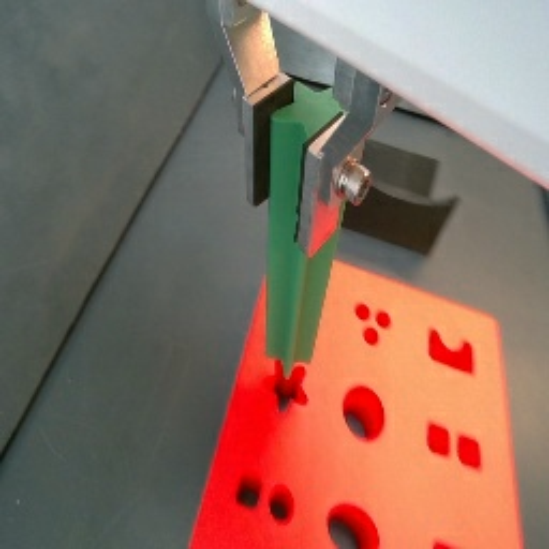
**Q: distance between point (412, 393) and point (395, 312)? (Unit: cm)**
Approx. 6cm.

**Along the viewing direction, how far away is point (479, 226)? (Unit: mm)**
Approx. 457mm.

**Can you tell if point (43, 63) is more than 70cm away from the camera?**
Nope.

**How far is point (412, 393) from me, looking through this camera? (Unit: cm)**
Approx. 29cm.

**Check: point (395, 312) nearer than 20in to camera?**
Yep.

